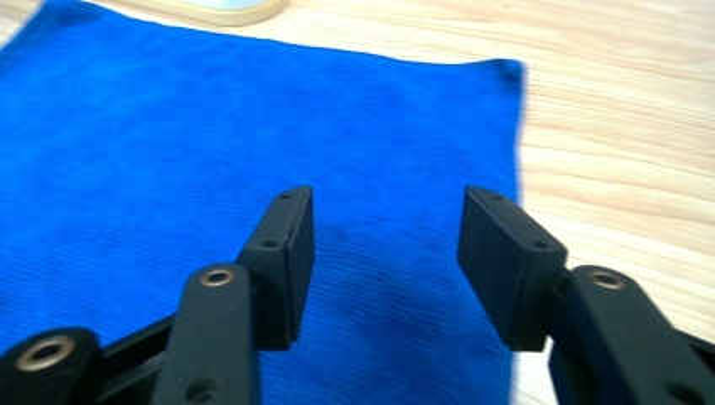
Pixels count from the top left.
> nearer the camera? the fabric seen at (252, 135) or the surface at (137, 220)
the surface at (137, 220)
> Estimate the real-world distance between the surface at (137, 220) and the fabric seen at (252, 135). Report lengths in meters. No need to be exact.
0.07 m
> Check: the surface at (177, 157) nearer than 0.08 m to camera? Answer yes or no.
no
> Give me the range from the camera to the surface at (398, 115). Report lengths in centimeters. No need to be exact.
19 cm
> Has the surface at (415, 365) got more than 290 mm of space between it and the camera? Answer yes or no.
no
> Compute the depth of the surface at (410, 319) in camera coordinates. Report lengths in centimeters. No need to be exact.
14 cm
